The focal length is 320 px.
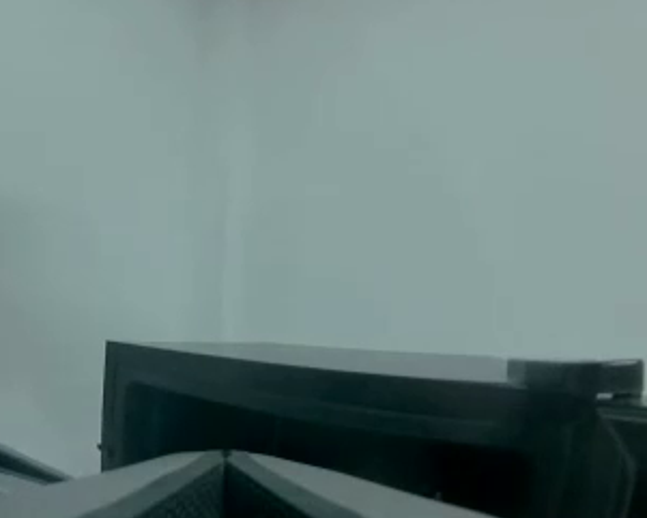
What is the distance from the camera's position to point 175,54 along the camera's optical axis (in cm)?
81.1

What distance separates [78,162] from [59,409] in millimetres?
502

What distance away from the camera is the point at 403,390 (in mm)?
173

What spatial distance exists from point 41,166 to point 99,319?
0.328 meters

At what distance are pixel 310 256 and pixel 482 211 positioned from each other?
364mm

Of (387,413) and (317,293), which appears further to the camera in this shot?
(317,293)

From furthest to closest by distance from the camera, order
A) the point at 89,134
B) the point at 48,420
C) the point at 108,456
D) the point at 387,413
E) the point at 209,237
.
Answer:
the point at 209,237
the point at 89,134
the point at 48,420
the point at 108,456
the point at 387,413

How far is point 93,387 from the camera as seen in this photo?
1.643 feet

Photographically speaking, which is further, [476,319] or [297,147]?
[297,147]

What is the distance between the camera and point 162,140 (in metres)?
0.744

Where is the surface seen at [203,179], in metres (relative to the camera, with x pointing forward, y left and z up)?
(0.833, 0.317, 0.223)

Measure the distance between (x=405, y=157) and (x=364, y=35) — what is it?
387 millimetres

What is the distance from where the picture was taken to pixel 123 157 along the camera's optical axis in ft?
2.073

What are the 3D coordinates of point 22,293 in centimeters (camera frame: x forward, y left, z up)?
(40.3, 51.1, -4.8)

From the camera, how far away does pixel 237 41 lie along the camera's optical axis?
91.5 cm

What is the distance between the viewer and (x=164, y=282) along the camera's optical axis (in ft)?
2.305

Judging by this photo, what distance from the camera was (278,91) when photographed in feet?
2.792

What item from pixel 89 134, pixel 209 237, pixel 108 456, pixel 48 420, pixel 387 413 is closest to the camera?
pixel 387 413

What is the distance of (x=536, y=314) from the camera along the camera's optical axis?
22.87 inches

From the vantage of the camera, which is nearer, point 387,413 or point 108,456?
point 387,413

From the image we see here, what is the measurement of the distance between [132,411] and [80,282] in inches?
16.22

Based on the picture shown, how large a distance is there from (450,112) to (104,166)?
0.756 metres

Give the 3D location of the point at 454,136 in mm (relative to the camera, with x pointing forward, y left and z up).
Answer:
(691, -284, 259)
